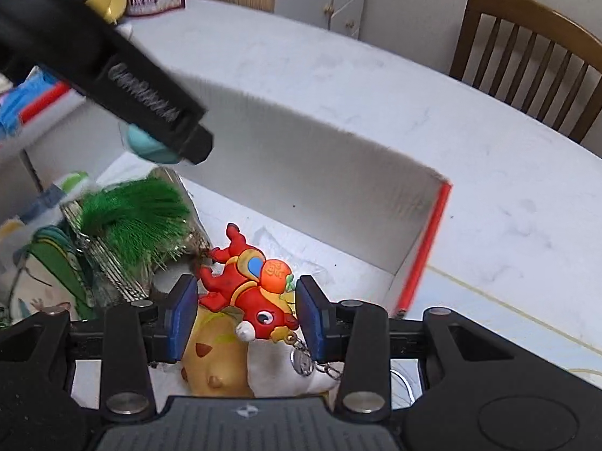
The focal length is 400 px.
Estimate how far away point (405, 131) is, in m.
0.401
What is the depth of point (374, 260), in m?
0.286
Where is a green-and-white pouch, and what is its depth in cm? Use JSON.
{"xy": [49, 269], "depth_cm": 20.9}
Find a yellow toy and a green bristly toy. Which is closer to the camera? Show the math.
Yellow toy: pixel (218, 360), depth ~ 19.8 cm
Green bristly toy: pixel (136, 223), depth ~ 24.9 cm
Comparison: 19.8 < 24.9
Closer to the camera: yellow toy
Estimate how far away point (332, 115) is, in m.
0.414
